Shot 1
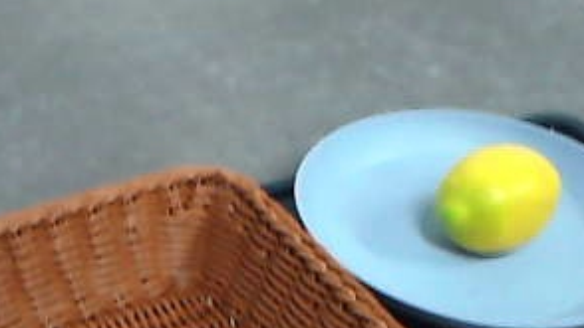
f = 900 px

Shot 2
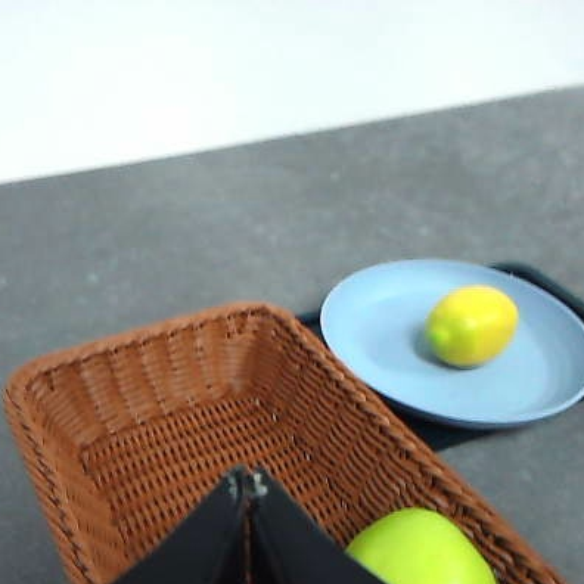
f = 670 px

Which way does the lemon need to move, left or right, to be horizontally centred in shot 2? left
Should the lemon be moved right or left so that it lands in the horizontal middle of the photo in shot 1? left
